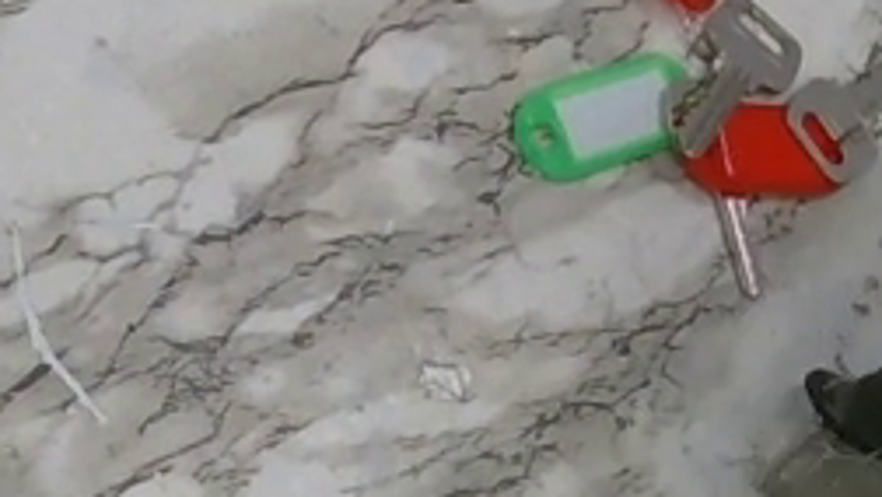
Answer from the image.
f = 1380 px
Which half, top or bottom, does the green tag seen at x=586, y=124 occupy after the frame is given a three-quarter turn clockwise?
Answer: top
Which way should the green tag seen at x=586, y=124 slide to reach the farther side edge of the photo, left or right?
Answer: left
